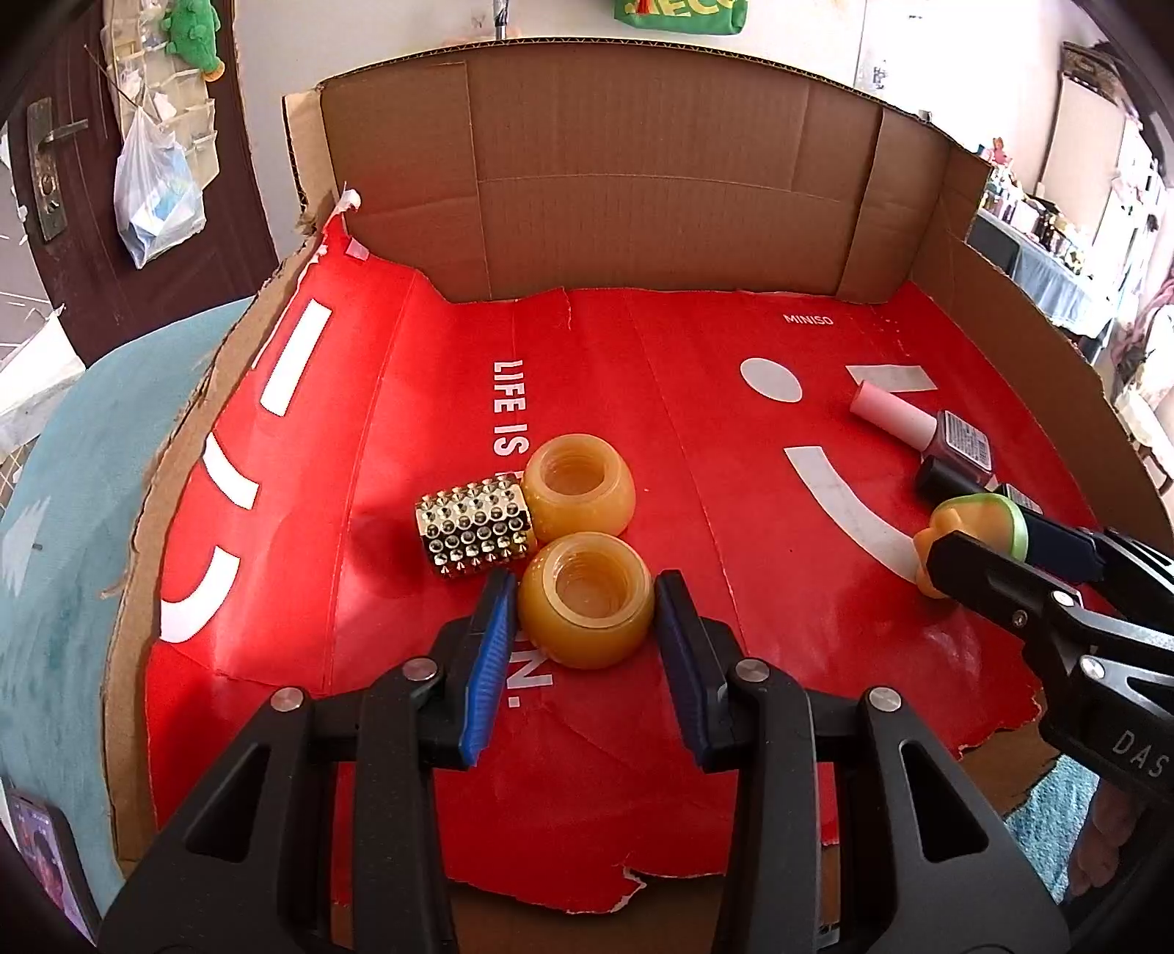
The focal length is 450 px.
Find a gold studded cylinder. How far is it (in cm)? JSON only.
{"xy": [474, 525], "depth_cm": 11.8}
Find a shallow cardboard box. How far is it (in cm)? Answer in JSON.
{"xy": [624, 184], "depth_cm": 18.7}
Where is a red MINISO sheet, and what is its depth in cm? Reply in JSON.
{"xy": [661, 368], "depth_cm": 19.3}
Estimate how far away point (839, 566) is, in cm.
13.4
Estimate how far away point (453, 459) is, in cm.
15.9
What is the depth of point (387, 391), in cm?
15.6
